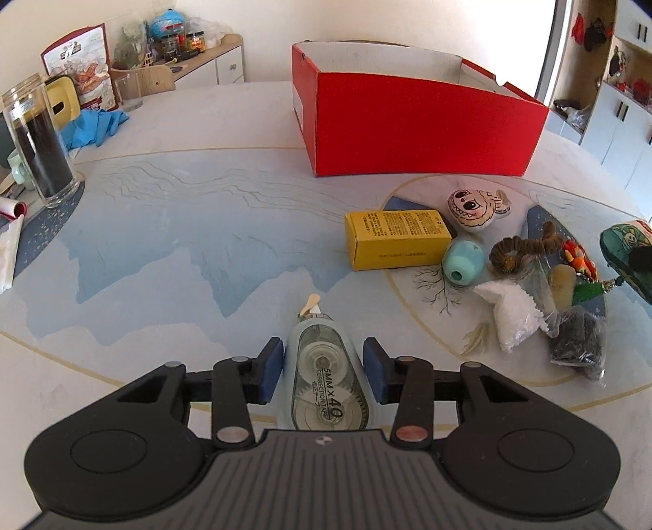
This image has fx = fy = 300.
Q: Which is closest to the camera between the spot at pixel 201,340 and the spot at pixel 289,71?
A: the spot at pixel 201,340
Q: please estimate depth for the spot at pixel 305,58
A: about 10.4 inches
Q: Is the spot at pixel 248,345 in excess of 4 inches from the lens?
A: yes
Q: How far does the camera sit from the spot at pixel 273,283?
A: about 8.3 inches
